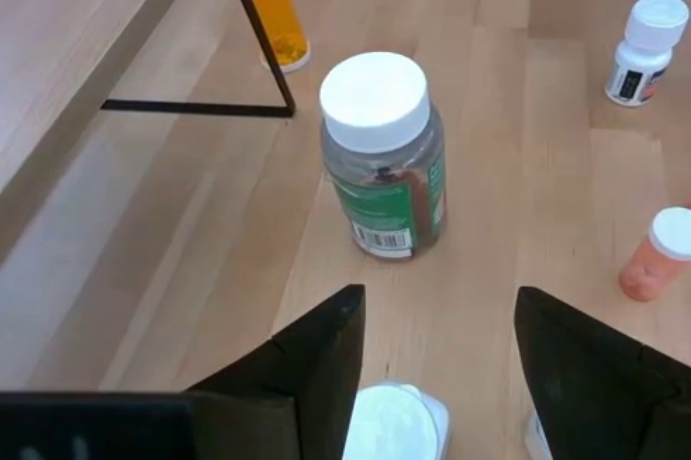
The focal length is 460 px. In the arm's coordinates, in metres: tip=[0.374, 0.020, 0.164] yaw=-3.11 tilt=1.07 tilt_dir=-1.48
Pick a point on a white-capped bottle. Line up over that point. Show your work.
White-capped bottle: pixel (394, 431)
Spot straight below the gripper: (450, 429)
Gap right in the picture ≈ -0.021 m
Gap up in the picture ≈ -0.003 m
Picture right, in the arm's axes = (cos(yaw), sin(yaw)) = (cos(-3.11), sin(-3.11)) = (-1.000, -0.032)
Picture up, in the arm's axes = (-sin(yaw), cos(yaw)) = (0.032, -1.000)
Move = gap right × picture right + gap up × picture up = -0.021 × (-1.000, -0.032) + (-0.003) × (0.032, -1.000) = (0.021, 0.004) m
Goal = tip + move = (0.374, 0.020) + (0.021, 0.004) = (0.395, 0.024) m
Length of the move = √(0.021² + 0.004²) = 0.021 m
Lined up before the move (within 0.02 m)? 0.021 ≥ 0.02, so no
